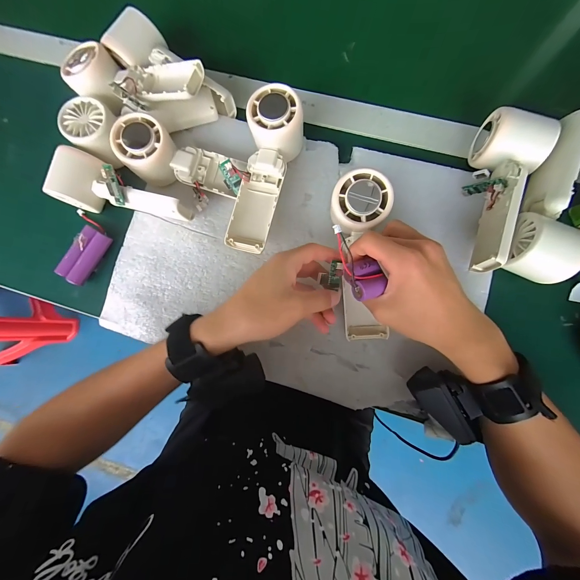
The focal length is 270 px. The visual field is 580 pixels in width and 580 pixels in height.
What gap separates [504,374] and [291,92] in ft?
1.04

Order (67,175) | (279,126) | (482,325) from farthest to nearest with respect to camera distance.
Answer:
(67,175), (279,126), (482,325)

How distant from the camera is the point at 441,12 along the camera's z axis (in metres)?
0.66

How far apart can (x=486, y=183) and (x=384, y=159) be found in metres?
0.10

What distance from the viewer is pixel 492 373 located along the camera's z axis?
0.705 ft

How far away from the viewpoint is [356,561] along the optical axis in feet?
0.67

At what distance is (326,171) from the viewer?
1.032 ft

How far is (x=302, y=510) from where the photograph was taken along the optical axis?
234mm

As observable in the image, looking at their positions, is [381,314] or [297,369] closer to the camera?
[381,314]

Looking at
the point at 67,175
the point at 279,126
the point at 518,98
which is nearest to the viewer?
the point at 279,126

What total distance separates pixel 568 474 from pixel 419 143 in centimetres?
34.2

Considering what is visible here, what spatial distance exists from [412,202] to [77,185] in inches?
14.94

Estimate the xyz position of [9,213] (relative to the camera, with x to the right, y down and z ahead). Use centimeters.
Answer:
(-37.0, -10.1, 36.0)

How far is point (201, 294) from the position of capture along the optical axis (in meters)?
0.31

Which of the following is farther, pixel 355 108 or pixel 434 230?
pixel 355 108

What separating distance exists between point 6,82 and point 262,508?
60.3 cm

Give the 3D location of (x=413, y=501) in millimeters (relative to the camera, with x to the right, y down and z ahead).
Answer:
(444, 760, 982)

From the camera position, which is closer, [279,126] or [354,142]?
[279,126]

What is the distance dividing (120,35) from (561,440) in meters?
0.58

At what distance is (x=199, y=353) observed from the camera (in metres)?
0.21

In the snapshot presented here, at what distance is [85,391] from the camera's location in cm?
22.5

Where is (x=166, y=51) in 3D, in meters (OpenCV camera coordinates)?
(-0.140, -0.269, 0.308)

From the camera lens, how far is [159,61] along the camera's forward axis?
1.012ft
